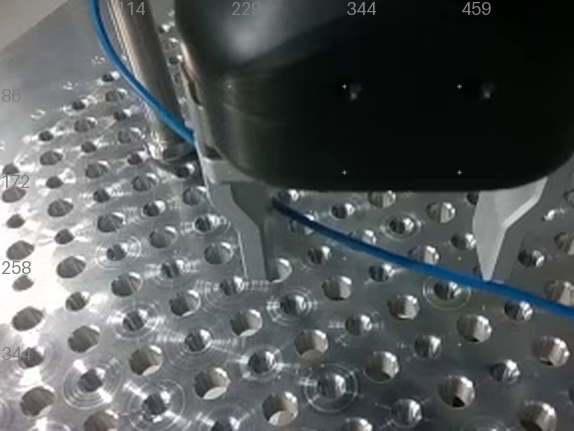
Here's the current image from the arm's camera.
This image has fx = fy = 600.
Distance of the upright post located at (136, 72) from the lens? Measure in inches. 8.0 inches
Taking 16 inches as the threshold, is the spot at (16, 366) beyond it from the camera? no
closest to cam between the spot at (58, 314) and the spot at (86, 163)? the spot at (58, 314)
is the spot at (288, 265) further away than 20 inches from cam no
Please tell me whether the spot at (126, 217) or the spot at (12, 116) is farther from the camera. the spot at (12, 116)
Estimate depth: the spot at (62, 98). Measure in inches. 10.1 inches
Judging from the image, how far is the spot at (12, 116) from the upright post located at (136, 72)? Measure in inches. 3.1 inches
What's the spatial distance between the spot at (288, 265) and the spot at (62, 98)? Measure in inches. 5.2 inches
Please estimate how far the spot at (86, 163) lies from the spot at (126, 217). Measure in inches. 1.3 inches
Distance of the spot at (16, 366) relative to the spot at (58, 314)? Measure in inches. 0.7 inches
